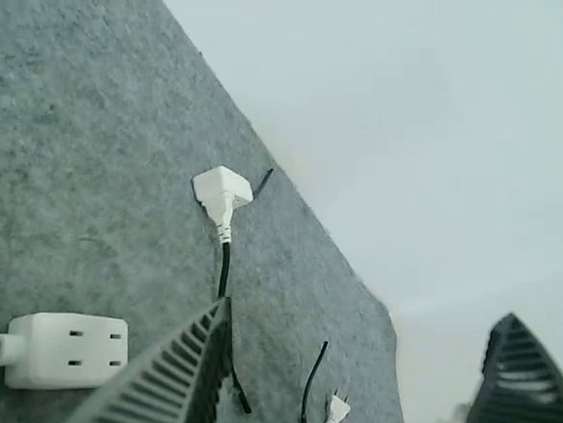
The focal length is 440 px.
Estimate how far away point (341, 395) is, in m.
0.49
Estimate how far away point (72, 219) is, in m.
0.23
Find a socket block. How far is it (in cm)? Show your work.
Pixel: (65, 350)
Edges: (0, 350), (127, 350)
Apparent size = 127 - 0 = 127 px
Real size ~ 5.4 cm
Distance from the camera = focal length * real size / apparent size = 440 * 5.4 / 127 = 18.7 cm
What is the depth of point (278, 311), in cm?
41.5
